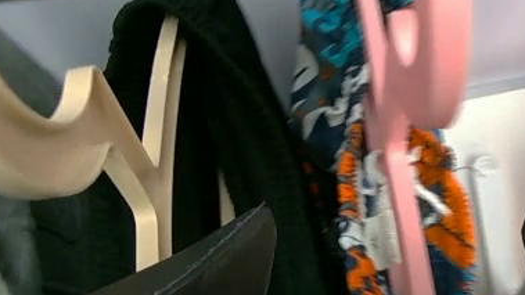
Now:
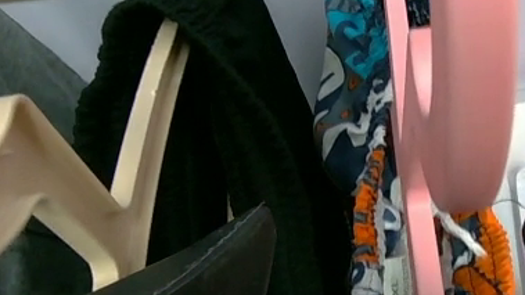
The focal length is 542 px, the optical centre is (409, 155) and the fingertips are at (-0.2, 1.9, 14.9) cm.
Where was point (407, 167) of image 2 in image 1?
[388, 126]
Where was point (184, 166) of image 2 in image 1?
[182, 147]
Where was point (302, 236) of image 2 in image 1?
[292, 202]
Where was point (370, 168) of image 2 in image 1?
[351, 139]
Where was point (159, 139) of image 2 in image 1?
[172, 117]
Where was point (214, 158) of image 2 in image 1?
[208, 141]
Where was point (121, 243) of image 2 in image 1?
[153, 195]
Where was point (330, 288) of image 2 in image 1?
[320, 239]
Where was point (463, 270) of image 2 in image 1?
[432, 228]
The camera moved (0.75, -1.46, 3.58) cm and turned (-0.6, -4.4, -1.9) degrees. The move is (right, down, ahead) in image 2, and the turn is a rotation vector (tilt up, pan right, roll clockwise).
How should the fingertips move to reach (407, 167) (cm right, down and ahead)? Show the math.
In image 1: (388, 126)
Lens distortion: small
With the camera's turn undone = (388, 126) rotated by (0.6, 4.4, 1.9) degrees = (431, 120)
Shift in y = 120 - 167 = -47 px
Pixels from centre = 120 - 155 = -35 px
Depth = (focal length * move down - pixels from centre * move ahead) / shift = (542 * (-1.46) - (-35) * 3.58) / (-47) = (-791.32 - (-125.3)) / (-47) = -666.02 / (-47) = 14.2 cm
Right of the camera = (x - centre x) * depth / focal length = (407 - 409) * 14.2 / 542 = -0.1 cm
Down from the camera = (y - centre y) * depth / focal length = (167 - 155) * 14.2 / 542 = 0.3 cm
Offset = (right, down, depth) - fingertips = (-0.1, 0.3, 14.2) - (-0.2, 1.9, 14.9) = (0.1, -1.6, -0.7) cm
Would closing now pinch that exact spot? maybe
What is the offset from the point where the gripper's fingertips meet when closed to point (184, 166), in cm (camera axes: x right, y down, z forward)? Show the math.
In image 1: (182, 147)
Lens distortion: small
With the camera's turn undone = (182, 147) rotated by (0.6, 4.4, 1.9) degrees = (230, 135)
Shift in x = 230 - 184 = 46 px
Pixels from centre = 230 - 409 = -179 px
Depth = (focal length * move right - pixels from centre * move ahead) / shift = (542 * 0.75 - (-179) * 3.58) / 46 = (406.5 - (-640.82)) / 46 = 1047.32 / 46 = 22.8 cm
Right of the camera = (x - centre x) * depth / focal length = (184 - 409) * 22.8 / 542 = -9.5 cm
Down from the camera = (y - centre y) * depth / focal length = (166 - 155) * 22.8 / 542 = 0.5 cm
Offset = (right, down, depth) - fingertips = (-9.5, 0.5, 22.8) - (-0.2, 1.9, 14.9) = (-9.3, -1.4, 7.9) cm
Would closing now pinch that exact spot? no
